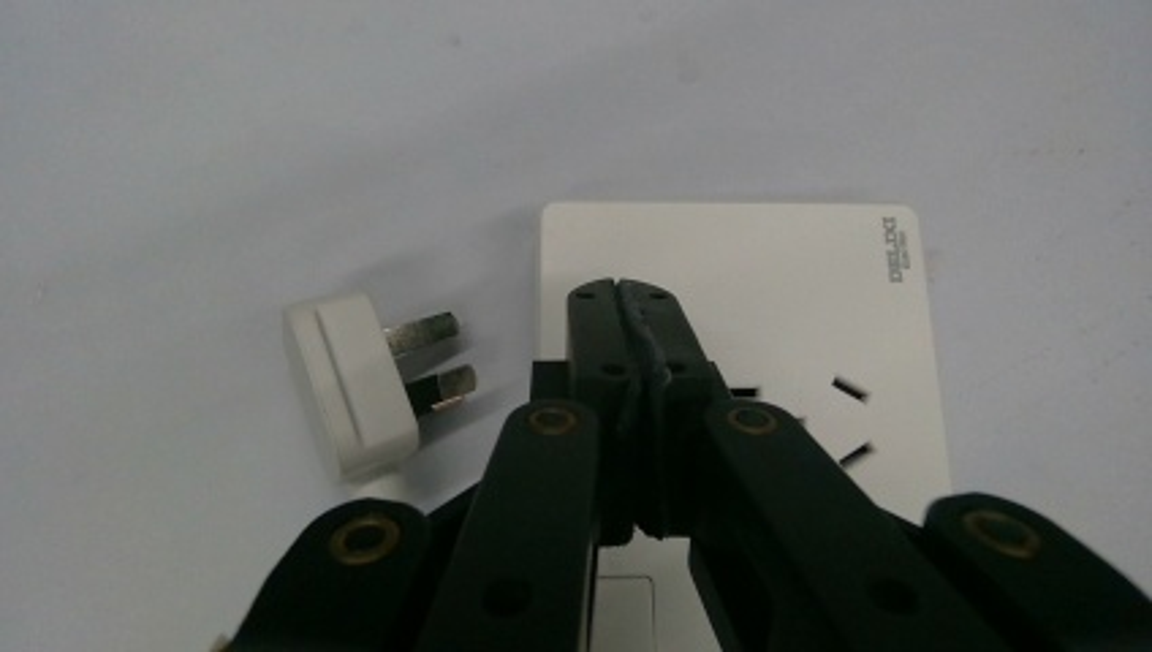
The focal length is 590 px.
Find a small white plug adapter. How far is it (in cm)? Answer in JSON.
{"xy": [365, 406], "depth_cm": 11.0}
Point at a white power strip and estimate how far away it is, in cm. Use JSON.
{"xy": [794, 278], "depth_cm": 12.8}
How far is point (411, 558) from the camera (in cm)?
5.7
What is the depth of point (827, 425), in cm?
12.2
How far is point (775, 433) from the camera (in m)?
0.07
